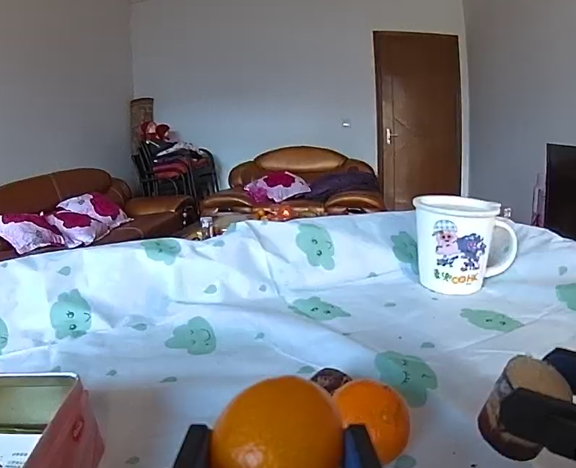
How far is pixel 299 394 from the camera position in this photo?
109mm

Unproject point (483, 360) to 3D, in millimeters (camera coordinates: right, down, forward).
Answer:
(152, 92, 307)

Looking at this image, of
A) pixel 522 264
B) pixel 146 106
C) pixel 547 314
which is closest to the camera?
pixel 547 314

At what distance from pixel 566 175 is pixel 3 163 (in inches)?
137.36

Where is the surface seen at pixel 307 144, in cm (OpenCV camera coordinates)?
(19.6, -92.3, 448.7)

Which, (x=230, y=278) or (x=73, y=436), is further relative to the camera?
(x=230, y=278)

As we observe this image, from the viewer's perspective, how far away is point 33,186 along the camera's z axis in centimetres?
280.6

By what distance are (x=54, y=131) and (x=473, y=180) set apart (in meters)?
3.898

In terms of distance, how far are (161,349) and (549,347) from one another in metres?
0.333

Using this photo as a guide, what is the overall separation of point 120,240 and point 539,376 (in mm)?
2858

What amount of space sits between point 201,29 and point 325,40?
4.360 feet

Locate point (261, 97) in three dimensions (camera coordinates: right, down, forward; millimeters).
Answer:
(-264, -1435, 4474)

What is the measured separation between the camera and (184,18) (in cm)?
443.2

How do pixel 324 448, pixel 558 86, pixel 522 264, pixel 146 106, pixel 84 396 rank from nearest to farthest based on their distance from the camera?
pixel 324 448 < pixel 84 396 < pixel 522 264 < pixel 558 86 < pixel 146 106

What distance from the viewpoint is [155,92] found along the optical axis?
4.636 m

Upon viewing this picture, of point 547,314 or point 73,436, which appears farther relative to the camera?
point 547,314

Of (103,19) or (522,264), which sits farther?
(103,19)

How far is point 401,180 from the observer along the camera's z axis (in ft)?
14.557

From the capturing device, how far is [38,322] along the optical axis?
0.384 meters

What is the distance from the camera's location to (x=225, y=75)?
14.708 ft

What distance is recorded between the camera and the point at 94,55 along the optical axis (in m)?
3.894

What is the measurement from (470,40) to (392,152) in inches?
58.35

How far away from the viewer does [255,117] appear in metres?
4.511
